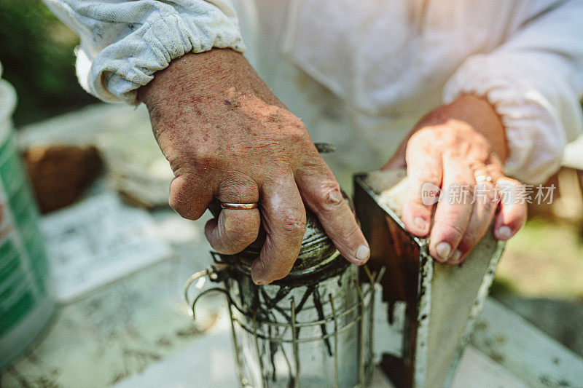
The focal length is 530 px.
- Before I go further, how long is the elastic cuff at (156, 52) (mm)? Answer in JSON.
- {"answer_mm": 102}
- Could you work out the distance between the bee smoker at (346, 299) and the elastic cuff at (156, 52) (mm)? Answer in JSON.
- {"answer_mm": 203}
